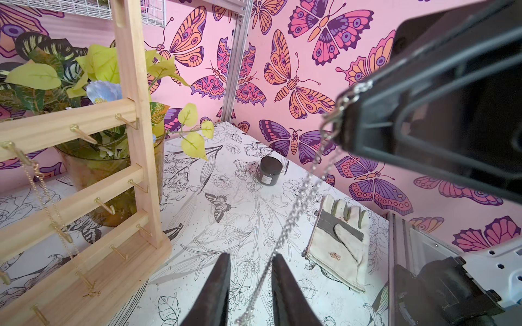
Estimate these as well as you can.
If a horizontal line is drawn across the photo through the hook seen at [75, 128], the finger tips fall below it.
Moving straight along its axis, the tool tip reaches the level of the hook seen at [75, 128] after 3.8 inches.
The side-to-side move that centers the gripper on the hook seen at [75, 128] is 6.3 inches left.
